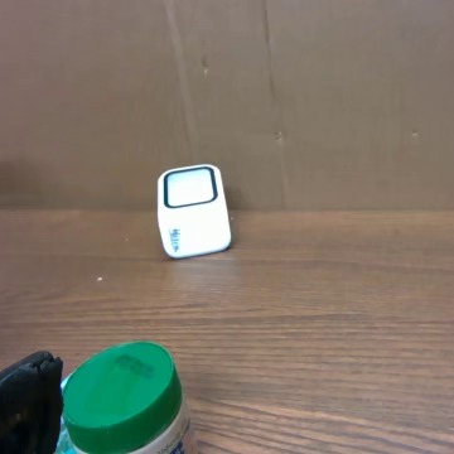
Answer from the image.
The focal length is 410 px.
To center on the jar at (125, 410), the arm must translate left.
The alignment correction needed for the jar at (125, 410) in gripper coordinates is 83 mm to the left and 111 mm down.
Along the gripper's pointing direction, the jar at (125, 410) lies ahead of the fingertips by 86 mm.
